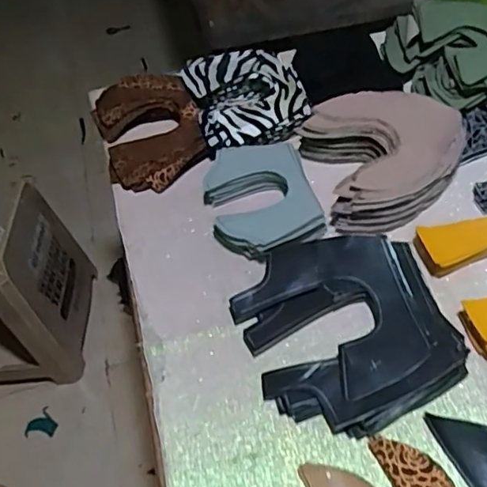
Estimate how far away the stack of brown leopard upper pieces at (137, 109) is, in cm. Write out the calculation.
Opposite edges: (155, 74), (156, 193)
Real size ≈ 15.6 cm
Apparent size = √((156 − 155)² + (193 − 74)²) = 119 px
Focal length ≈ 580 px
Depth = focal length × real size / apparent size = 580 × 15.6 / 119 = 76.0 cm
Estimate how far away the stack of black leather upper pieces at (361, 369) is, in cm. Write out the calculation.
Opposite edges: (280, 247), (385, 428)
Real size ≈ 21.0 cm
Apparent size = √((385 − 280)² + (428 − 247)²) = 209 px
Depth = focal length × real size / apparent size = 580 × 21.0 / 209 = 58.3 cm
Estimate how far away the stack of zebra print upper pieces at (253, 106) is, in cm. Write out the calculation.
Opposite edges: (196, 107), (303, 84)
Real size ≈ 14.6 cm
Apparent size = √((303 − 196)² + (107 − 84)²) = 109 px
Depth = focal length × real size / apparent size = 580 × 14.6 / 109 = 77.7 cm
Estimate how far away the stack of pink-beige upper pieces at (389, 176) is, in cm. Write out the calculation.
Opposite edges: (299, 144), (465, 144)
Real size ≈ 20.2 cm
Apparent size = 465 − 299 = 166 px
Depth = focal length × real size / apparent size = 580 × 20.2 / 166 = 70.6 cm
